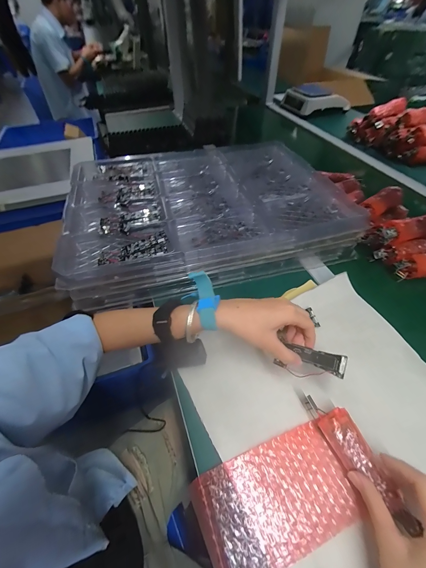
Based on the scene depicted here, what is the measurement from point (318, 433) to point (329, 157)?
1661 mm

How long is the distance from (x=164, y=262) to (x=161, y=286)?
0.152 ft

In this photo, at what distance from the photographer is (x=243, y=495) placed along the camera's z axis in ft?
0.857

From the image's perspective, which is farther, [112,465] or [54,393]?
[112,465]

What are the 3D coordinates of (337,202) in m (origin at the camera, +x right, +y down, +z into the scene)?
(0.258, -0.170, 0.508)

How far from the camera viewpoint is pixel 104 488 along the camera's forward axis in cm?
39.8

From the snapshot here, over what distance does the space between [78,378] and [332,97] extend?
4.378 ft

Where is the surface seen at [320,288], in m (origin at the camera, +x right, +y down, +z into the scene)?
(0.187, 0.008, 0.424)

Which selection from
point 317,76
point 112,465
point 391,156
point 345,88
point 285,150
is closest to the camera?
point 112,465

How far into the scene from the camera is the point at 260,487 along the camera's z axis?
0.867 feet

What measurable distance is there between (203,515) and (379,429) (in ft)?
0.771

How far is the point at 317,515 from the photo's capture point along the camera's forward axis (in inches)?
9.87

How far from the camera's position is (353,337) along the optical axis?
1.246 feet

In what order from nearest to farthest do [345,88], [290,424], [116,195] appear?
[290,424] → [116,195] → [345,88]

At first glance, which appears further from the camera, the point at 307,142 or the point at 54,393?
the point at 307,142

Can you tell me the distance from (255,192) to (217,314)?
1.183 ft

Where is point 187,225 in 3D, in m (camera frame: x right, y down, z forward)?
(-0.048, -0.112, 0.466)

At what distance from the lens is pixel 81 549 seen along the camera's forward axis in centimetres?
25.9

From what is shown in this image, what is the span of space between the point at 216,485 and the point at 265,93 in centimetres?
143.3

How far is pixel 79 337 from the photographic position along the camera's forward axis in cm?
30.9

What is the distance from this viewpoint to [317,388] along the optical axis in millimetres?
341

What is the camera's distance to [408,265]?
45.7 cm

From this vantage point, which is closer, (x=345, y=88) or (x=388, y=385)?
(x=388, y=385)
